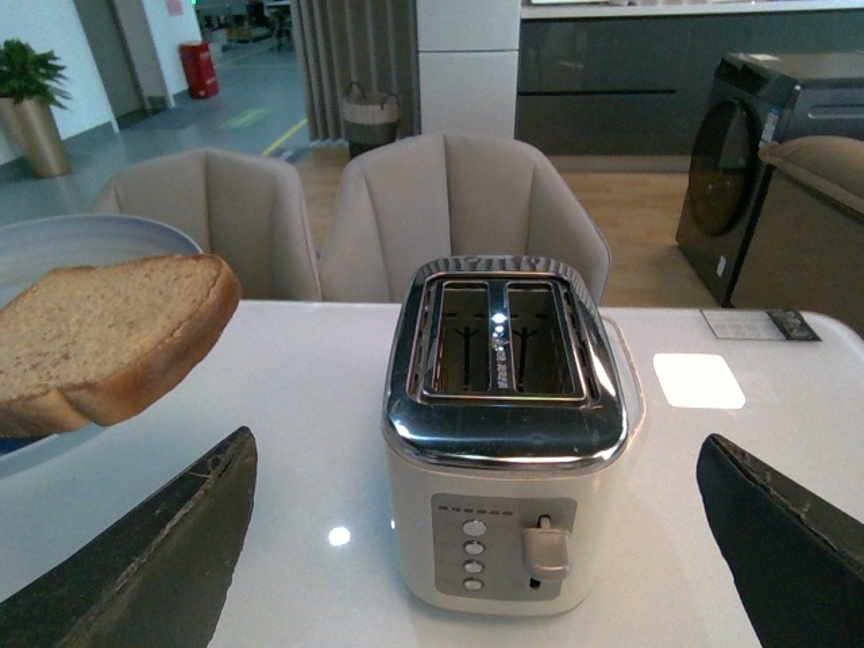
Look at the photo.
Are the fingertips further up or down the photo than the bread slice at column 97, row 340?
In the photo, the fingertips appear further down.
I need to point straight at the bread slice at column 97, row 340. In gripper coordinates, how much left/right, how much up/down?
You'd move 6 inches to the left and 2 inches down.
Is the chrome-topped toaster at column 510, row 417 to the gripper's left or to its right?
Right!
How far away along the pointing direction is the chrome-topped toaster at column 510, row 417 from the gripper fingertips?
7 inches ahead.
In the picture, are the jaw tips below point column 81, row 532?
No.
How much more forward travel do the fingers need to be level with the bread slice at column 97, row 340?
Around 5 inches to go.
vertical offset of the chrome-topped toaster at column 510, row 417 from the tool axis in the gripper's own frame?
It's 5 inches down.
